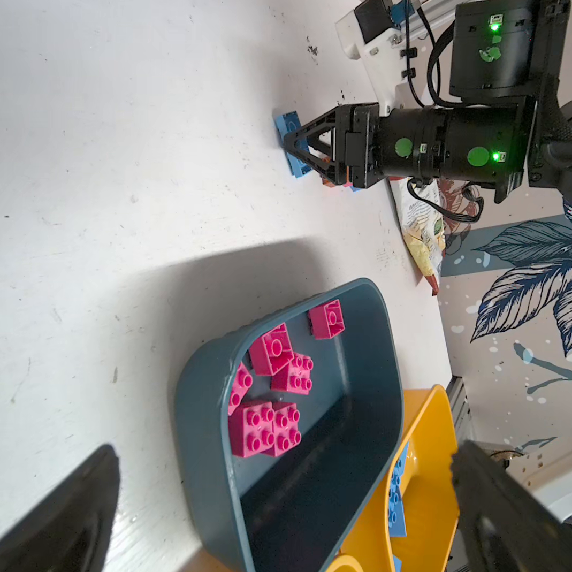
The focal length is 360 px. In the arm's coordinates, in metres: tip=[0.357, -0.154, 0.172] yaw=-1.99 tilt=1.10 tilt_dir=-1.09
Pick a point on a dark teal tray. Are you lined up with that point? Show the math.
Dark teal tray: pixel (274, 509)
Where the gripper would land if it went straight down: (46, 422)
Error right in the picture ≈ 0.176 m
Error up in the picture ≈ -0.076 m
Picture right, in the arm's axes = (cos(yaw), sin(yaw)) = (cos(-1.99), sin(-1.99)) = (-0.407, -0.913)
Picture up, in the arm's axes = (-sin(yaw), cos(yaw)) = (0.913, -0.407)
Move = error right × picture right + error up × picture up = 0.176 × (-0.407, -0.913) + (-0.076) × (0.913, -0.407) = (-0.141, -0.130) m
New position = tip + move = (0.357, -0.154) + (-0.141, -0.130) = (0.216, -0.284) m
Length of the move = √((-0.141)² + (-0.130)²) = 0.192 m
Lined up (within 0.02 m)? 0.192 ≥ 0.02, so no
